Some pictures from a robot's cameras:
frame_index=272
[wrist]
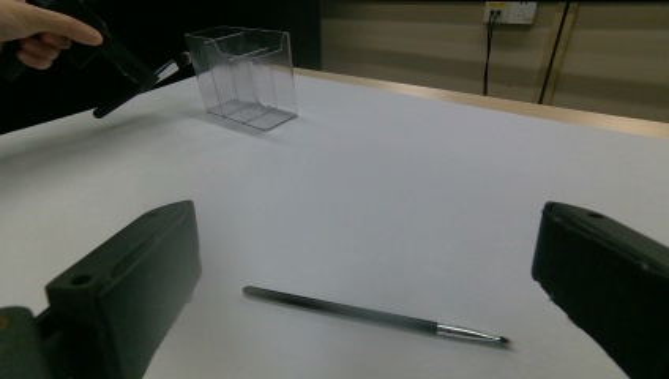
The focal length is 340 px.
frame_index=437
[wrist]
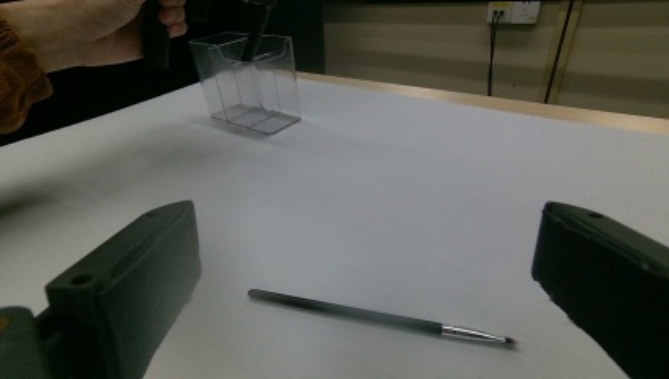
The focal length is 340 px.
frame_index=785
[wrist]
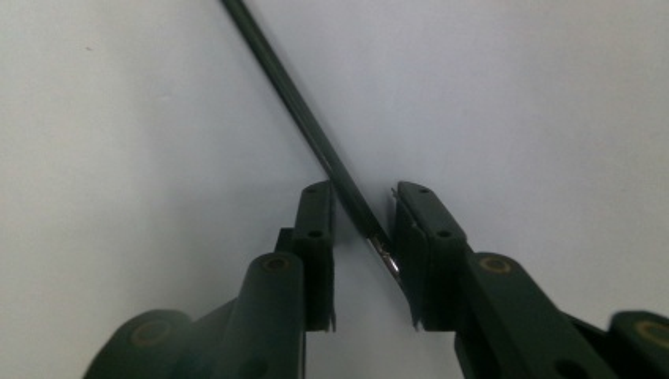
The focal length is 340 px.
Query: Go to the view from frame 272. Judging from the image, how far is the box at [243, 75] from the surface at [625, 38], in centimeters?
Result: 135.6 cm
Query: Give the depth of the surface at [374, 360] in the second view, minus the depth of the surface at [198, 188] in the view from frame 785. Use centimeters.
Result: 6.2 cm
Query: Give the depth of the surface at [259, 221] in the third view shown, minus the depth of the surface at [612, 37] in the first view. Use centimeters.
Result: -103.1 cm
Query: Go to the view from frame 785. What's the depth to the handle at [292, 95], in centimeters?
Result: 10.4 cm
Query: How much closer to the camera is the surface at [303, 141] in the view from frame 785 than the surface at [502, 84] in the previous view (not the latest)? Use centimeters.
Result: 128.7 cm
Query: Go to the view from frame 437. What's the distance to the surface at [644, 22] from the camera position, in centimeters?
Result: 108.8 cm
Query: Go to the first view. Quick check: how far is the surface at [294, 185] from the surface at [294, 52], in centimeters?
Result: 109.6 cm
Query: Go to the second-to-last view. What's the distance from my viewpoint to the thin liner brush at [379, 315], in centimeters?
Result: 19.4 cm
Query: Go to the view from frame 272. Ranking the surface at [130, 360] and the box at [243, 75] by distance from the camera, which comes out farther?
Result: the box at [243, 75]
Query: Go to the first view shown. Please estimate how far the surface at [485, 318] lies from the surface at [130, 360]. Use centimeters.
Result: 17.8 cm
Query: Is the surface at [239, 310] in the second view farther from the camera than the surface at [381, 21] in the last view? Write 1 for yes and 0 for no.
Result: 1
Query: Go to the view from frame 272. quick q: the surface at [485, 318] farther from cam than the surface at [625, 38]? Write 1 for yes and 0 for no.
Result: 0
